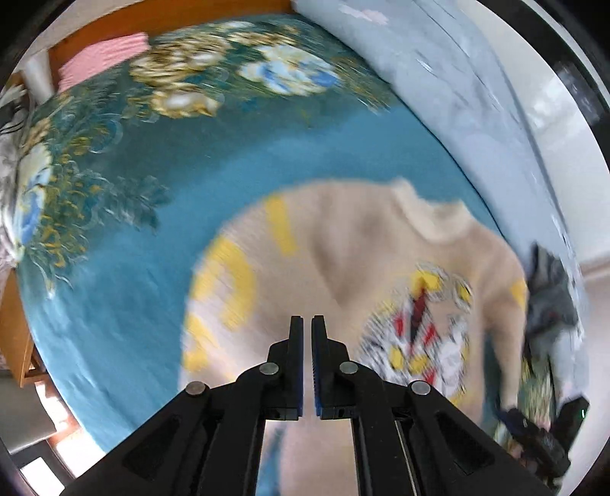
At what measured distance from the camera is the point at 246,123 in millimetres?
310

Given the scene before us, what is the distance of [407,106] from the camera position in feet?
1.450

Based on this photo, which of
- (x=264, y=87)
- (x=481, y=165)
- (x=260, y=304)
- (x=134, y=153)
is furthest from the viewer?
(x=481, y=165)

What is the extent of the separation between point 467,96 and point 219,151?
0.693 metres

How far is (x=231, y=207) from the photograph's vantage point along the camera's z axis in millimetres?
269

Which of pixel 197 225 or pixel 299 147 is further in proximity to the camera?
pixel 299 147

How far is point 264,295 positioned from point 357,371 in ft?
0.390

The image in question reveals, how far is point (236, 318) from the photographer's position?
0.171 meters

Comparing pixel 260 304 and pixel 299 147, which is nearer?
pixel 260 304

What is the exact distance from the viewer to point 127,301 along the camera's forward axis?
0.674 ft

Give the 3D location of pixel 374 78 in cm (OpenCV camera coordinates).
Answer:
(18.3, -47.7, 45.0)

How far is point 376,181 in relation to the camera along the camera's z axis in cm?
34.3

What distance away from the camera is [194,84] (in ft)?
1.003

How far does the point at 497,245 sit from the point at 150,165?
54.5 centimetres

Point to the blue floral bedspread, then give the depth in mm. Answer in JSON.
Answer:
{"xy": [126, 237], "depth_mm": 220}

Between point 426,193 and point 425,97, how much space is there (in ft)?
0.924

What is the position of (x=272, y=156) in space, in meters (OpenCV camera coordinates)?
(-0.046, -0.147, 0.304)

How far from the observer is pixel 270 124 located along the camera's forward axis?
0.320 m
